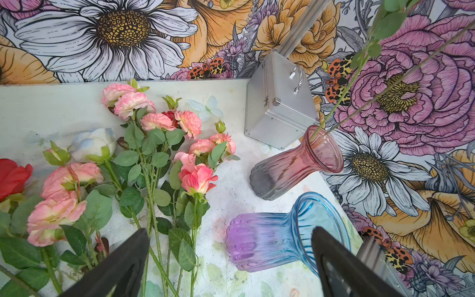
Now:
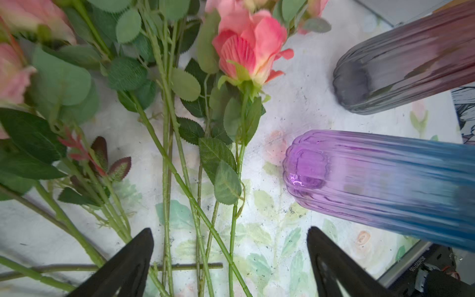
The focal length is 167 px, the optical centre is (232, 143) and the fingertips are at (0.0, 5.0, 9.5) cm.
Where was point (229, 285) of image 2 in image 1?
out of view
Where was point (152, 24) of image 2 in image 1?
[146, 169]
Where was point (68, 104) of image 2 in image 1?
[97, 218]
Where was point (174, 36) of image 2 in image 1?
[157, 172]
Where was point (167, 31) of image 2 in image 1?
[154, 171]
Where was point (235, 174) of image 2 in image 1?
[192, 249]
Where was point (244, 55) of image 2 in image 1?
[193, 182]
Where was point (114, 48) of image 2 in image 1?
[125, 184]
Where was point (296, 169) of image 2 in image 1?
[234, 241]
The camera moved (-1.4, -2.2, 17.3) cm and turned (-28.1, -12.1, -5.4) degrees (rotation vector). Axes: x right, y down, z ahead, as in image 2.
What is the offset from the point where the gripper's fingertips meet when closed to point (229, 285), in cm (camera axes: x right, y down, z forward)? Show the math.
Match in image 1: out of view, so can't triangulate
Estimated depth ~ 21.2 cm
Right of the camera ~ -0.3 cm
Down from the camera ~ 16.9 cm
Offset = (right, down, depth) - fingertips = (-0.3, 16.9, 21.2) - (0.0, 5.0, 9.5) = (-0.3, 11.9, 11.7) cm
If I closed now, would that point be between the fingertips? no
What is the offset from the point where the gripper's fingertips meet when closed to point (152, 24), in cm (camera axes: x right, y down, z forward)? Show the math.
Match in image 1: (146, 169)
Lens distortion: small, but non-square pixels can throw off triangulation
Estimated depth ~ 16.5 cm
Right of the camera ~ -7.9 cm
Down from the camera ~ -11.0 cm
Offset = (right, down, depth) - fingertips = (-7.9, -11.0, 16.5) - (0.0, 5.0, 9.5) = (-7.9, -16.0, 7.0) cm
If I closed now, would that point be between the fingertips? no
